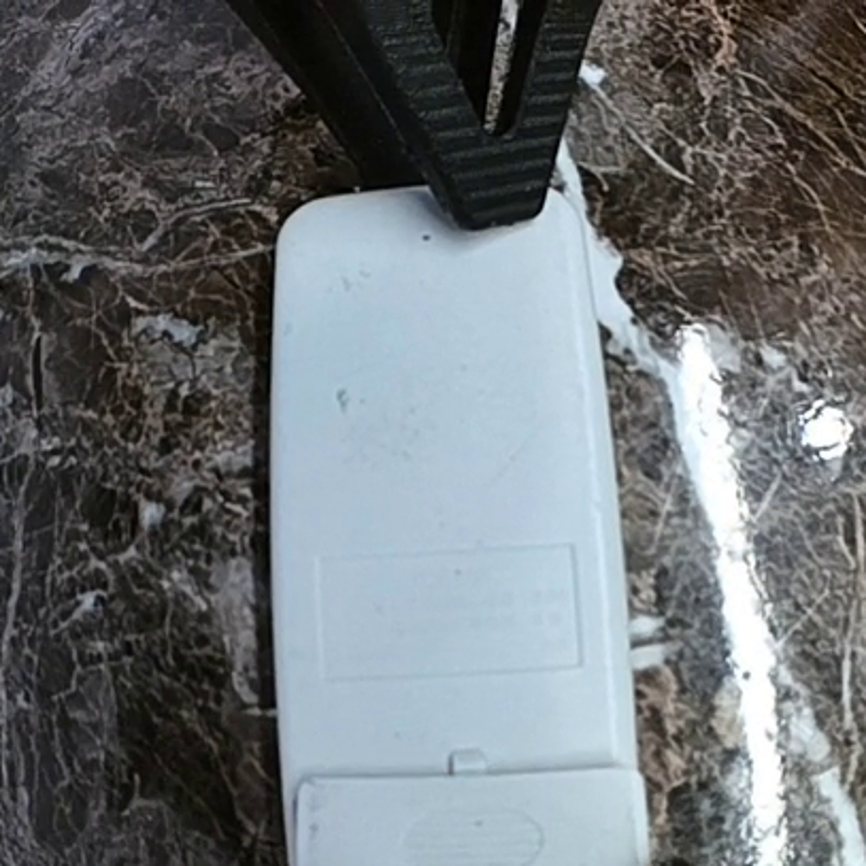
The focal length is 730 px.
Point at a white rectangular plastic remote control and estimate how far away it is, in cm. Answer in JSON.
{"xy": [467, 828], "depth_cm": 9.6}
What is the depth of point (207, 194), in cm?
14.1
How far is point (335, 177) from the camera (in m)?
0.14
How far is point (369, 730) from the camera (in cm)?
10.2
